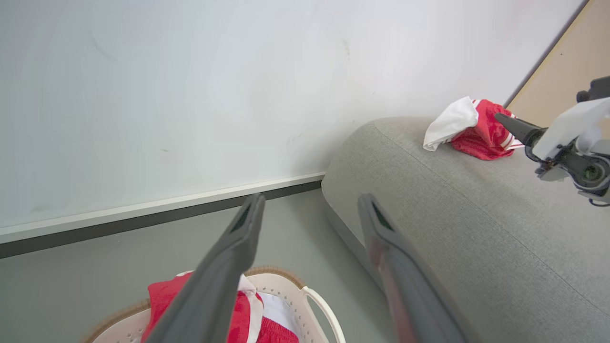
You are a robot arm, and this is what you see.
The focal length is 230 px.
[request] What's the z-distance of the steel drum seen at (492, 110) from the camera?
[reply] not in this picture
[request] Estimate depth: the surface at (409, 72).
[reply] 669 mm
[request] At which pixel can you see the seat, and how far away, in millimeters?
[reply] (477, 237), 354 mm
